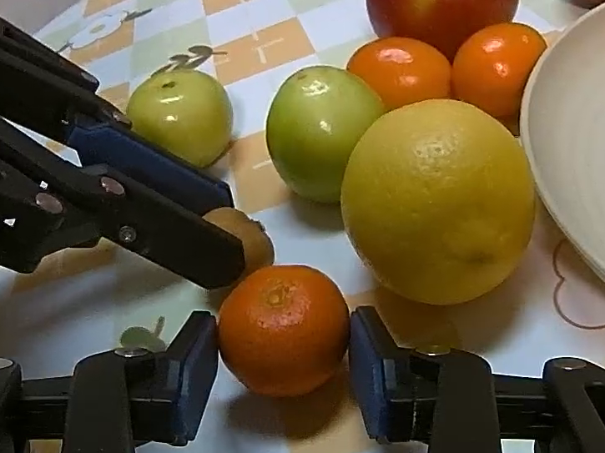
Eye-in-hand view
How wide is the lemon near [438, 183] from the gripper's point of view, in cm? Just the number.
5.2

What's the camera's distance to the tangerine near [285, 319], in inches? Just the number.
5.7

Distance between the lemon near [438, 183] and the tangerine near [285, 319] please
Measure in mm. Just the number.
49

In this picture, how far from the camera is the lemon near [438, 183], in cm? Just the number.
14.9

